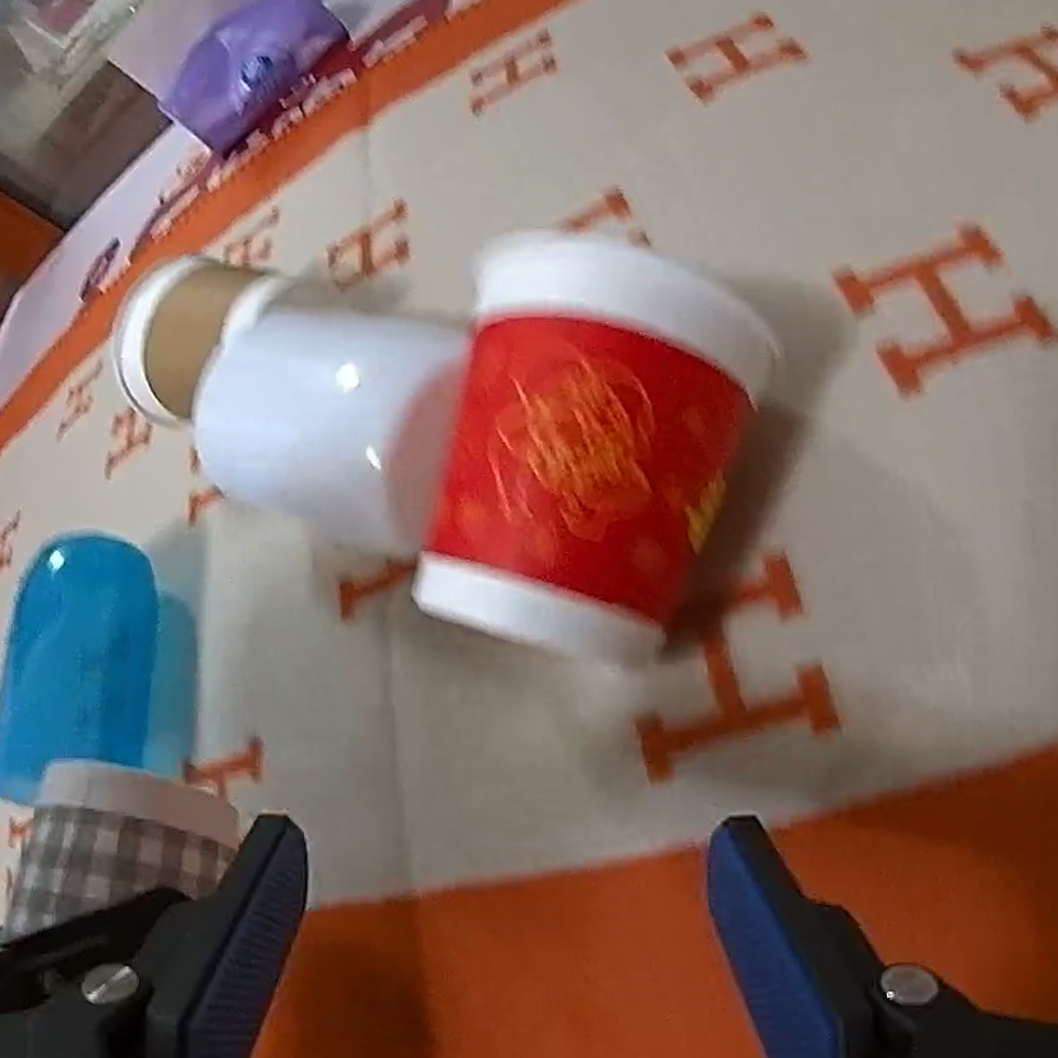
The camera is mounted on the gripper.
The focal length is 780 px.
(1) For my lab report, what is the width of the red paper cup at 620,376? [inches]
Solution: 2.1
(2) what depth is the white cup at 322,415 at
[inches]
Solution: 7.6
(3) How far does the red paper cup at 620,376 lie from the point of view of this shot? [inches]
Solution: 5.4
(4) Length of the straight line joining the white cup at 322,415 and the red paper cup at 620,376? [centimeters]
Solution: 8.9
